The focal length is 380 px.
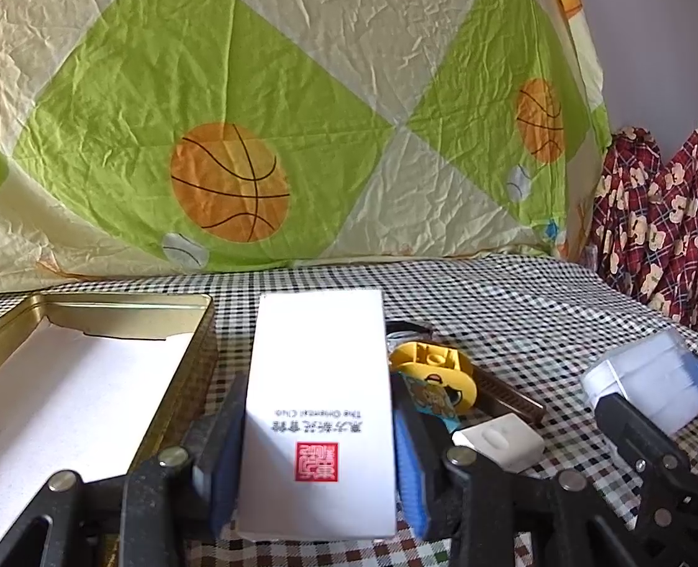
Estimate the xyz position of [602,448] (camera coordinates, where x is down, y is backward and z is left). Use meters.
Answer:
(0.111, -0.202, -0.178)

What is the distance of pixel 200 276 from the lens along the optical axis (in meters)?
0.500

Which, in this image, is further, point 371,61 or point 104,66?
point 371,61

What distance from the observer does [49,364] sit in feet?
0.797

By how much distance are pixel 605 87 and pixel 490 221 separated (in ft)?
1.388

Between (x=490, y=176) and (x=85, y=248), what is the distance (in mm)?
631

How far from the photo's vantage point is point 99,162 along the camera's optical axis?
38.1 cm

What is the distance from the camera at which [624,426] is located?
4.54 inches

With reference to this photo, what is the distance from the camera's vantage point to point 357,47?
451mm

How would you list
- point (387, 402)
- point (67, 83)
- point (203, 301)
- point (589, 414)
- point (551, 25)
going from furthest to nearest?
point (551, 25) > point (67, 83) > point (203, 301) > point (589, 414) > point (387, 402)

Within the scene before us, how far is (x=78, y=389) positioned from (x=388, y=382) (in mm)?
252

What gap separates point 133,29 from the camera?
13.27 inches

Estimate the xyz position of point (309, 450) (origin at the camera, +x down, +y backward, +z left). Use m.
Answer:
(0.043, -0.090, 0.009)

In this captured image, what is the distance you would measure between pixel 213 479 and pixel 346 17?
1.794 feet

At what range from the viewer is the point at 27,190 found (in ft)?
1.191

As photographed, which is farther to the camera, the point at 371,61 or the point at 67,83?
the point at 371,61

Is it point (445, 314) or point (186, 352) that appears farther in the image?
point (445, 314)

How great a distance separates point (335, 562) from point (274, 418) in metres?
0.101

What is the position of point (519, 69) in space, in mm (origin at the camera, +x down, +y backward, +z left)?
(-376, -549, -310)

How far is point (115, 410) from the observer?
8.39 inches

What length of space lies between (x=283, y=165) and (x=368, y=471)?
0.440 m

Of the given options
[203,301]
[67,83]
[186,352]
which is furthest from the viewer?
[67,83]

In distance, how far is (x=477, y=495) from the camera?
0.065 m
